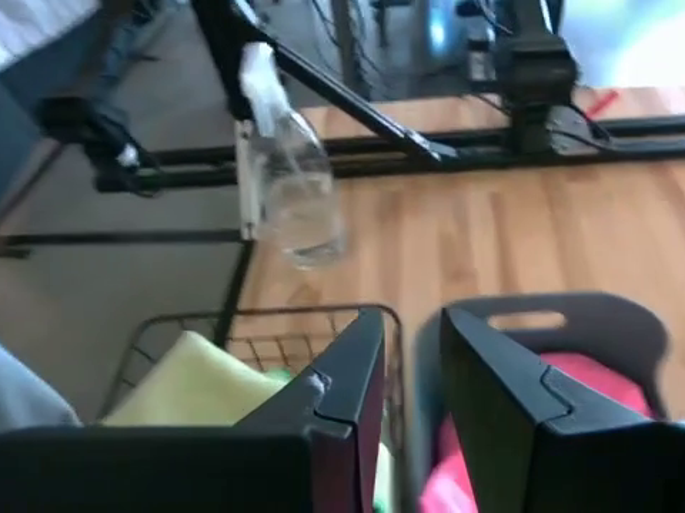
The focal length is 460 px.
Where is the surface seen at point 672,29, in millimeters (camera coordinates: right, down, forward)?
(1604, -1105, 2116)

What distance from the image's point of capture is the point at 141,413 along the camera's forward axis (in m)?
0.321

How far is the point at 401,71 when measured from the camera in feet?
7.457

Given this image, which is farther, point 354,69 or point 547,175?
point 354,69

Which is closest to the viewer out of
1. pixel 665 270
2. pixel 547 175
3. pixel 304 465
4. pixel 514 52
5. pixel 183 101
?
pixel 304 465

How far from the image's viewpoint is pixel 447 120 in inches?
27.97

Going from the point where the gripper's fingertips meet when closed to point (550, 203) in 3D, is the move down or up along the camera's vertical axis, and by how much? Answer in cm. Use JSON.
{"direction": "up", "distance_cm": 8.6}

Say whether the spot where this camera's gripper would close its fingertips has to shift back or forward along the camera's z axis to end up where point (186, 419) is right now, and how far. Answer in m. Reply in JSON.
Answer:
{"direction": "forward", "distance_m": 0.206}

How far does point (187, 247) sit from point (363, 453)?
179.6cm

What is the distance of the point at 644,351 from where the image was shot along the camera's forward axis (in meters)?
0.333

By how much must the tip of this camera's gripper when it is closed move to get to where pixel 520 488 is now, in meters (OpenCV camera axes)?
(0.007, 0.015, -0.044)

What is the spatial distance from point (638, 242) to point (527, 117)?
0.203 metres

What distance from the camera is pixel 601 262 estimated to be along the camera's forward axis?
0.497m

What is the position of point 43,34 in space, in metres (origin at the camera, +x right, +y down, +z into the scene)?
(-1.531, -1.144, 2.490)

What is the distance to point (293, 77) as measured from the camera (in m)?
0.567

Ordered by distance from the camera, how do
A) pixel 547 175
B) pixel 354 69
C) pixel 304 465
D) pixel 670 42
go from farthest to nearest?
pixel 670 42 → pixel 354 69 → pixel 547 175 → pixel 304 465

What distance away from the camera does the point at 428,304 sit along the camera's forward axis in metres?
0.502

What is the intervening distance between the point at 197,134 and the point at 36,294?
0.967 metres

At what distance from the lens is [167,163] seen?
75.4cm

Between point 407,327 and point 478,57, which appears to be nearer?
point 407,327

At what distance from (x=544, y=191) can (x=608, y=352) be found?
277 millimetres

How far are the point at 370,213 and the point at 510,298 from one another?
0.938 feet

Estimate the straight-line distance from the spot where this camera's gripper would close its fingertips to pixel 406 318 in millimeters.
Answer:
394

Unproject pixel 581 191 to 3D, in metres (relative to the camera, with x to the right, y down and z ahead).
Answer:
(0.305, -0.083, 0.569)

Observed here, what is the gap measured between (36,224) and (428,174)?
6.417 ft

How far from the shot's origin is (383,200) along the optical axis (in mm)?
622

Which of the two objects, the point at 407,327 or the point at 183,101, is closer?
the point at 407,327
